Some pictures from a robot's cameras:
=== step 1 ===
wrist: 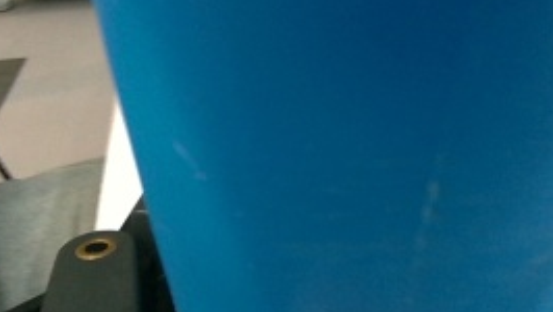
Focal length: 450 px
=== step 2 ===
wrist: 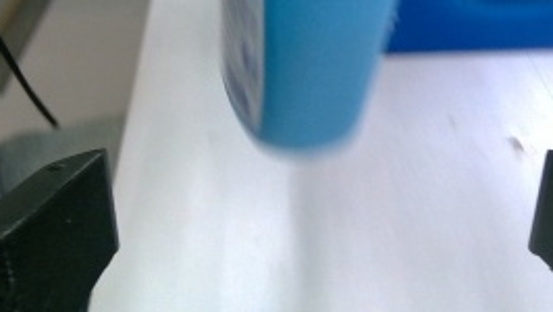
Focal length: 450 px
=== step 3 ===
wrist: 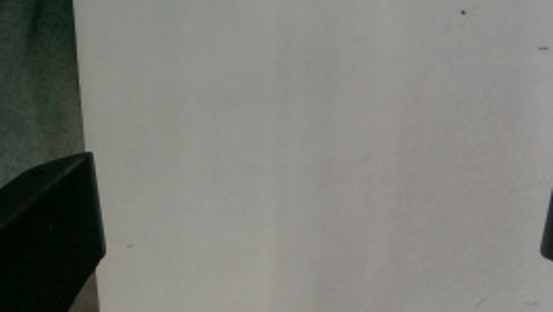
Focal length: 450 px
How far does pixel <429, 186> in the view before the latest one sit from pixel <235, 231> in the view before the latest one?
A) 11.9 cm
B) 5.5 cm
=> A) 11.9 cm
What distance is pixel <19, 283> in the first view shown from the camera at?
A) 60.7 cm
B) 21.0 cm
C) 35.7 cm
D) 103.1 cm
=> C) 35.7 cm
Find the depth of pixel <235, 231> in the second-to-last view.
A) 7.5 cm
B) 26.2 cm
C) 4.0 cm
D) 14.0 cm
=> B) 26.2 cm
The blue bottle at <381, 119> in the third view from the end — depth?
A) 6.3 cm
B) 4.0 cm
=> B) 4.0 cm
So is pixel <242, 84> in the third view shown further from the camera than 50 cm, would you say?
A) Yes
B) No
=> B) No
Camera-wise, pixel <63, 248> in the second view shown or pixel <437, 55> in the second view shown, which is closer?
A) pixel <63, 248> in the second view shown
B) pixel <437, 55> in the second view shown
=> A) pixel <63, 248> in the second view shown
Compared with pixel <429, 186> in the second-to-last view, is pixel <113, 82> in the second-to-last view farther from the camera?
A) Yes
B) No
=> A) Yes
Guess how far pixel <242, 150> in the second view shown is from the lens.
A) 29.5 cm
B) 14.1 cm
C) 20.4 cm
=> A) 29.5 cm
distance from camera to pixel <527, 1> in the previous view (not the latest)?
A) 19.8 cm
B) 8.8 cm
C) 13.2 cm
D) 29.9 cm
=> D) 29.9 cm
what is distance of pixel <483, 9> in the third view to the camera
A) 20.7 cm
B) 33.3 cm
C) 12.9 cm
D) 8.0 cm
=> A) 20.7 cm
